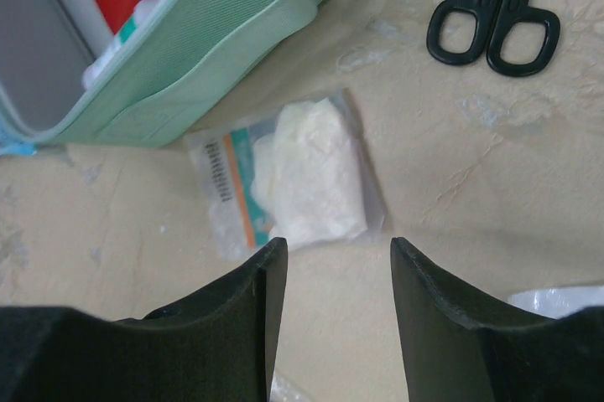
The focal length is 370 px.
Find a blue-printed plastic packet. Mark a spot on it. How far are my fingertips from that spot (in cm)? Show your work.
Where the fingertips would meet: at (338, 244), depth ~ 15.0 cm
Blue-printed plastic packet: at (287, 184), depth ~ 23.3 cm
Forward = object depth - fingertip depth = 23.3 - 15.0 = 8.3 cm
Right of the fingertips ~ -3.3 cm
Down from the fingertips ~ -2.9 cm
Total distance = sqrt(forward**2 + right**2 + down**2) = sqrt(8.3**2 + (-3.3)**2 + (-2.9)**2) = 9.4 cm
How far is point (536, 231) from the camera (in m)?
0.191
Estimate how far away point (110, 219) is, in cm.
30.3
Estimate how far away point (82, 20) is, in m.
0.272
